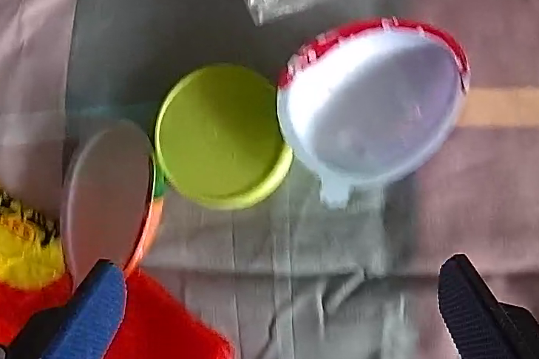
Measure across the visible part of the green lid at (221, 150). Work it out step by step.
Actual size ~ 5.9 cm
Opposite edges: (200, 67), (236, 210)
Size in the image = sqrt((236 - 200)**2 + (210 - 67)**2) = 147 px
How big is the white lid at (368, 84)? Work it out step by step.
Actual size ~ 5.7 cm
Opposite edges: (344, 27), (408, 174)
Size in the image = sqrt((408 - 344)**2 + (174 - 27)**2) = 160 px
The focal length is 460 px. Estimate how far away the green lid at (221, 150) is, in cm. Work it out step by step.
Depth = focal length * actual size / size in the image = 460 * 5.9 / 147 = 18.5 cm
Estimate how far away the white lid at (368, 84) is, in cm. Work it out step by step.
Depth = focal length * actual size / size in the image = 460 * 5.7 / 160 = 16.4 cm
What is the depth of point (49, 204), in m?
0.196
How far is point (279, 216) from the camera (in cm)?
17.8
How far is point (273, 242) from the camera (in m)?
0.177
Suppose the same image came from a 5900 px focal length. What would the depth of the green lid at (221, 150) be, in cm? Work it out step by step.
Depth = focal length * actual size / size in the image = 5900 * 5.9 / 147 = 236.8 cm
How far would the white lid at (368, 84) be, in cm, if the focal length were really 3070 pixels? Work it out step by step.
Depth = focal length * actual size / size in the image = 3070 * 5.7 / 160 = 109.4 cm
